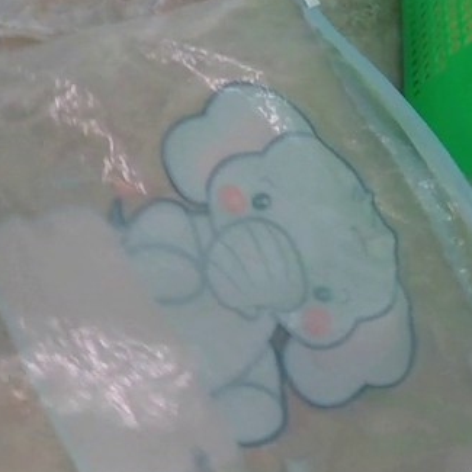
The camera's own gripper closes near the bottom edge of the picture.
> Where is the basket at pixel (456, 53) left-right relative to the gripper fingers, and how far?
Right: 134 mm.
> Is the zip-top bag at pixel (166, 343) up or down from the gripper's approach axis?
Down.
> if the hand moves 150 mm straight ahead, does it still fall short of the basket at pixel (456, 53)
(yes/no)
Yes.
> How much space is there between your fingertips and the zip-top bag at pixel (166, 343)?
155 mm.
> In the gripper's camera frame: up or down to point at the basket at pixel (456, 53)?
Up.
